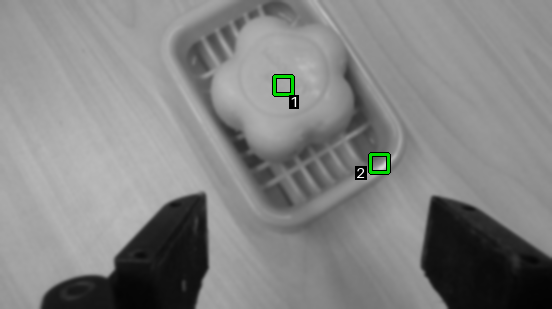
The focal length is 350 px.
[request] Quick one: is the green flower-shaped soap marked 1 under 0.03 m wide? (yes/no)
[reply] no
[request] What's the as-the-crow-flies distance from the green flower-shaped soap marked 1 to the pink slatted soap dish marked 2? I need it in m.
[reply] approx. 0.058 m
